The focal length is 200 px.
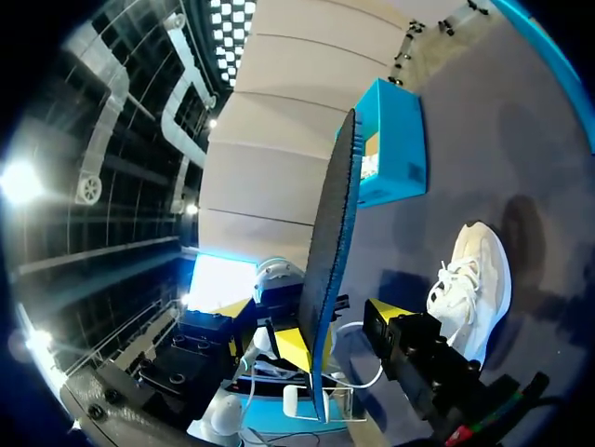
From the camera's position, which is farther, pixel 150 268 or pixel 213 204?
pixel 150 268

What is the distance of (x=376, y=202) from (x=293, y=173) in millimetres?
1361

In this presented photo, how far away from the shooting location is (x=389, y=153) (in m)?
0.373

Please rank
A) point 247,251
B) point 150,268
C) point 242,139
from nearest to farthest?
point 242,139
point 247,251
point 150,268

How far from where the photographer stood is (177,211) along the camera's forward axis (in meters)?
4.536

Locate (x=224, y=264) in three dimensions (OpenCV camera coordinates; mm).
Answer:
(-871, 362, 1816)

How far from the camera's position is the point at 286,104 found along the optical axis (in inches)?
72.94

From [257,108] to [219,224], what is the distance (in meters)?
1.309

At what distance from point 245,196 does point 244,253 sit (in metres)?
0.599

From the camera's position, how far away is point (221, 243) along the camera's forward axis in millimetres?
1922

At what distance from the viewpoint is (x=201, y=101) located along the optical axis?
3.849 meters

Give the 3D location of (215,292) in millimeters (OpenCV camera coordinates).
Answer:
(-951, 634, 1706)

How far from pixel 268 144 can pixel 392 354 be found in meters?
1.876

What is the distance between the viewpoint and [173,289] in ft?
13.798

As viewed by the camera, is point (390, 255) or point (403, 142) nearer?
point (403, 142)

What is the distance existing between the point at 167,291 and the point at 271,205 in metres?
4.611

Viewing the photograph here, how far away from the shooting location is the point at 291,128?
5.856ft

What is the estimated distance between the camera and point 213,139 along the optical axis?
1.571 metres

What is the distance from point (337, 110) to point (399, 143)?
2.032 meters

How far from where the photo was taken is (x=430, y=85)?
0.349 m

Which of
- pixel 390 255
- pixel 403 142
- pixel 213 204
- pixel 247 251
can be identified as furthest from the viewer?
pixel 247 251

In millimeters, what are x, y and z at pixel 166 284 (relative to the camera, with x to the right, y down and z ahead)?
(-3969, 1527, 4164)

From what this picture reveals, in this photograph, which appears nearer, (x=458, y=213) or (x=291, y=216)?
(x=458, y=213)
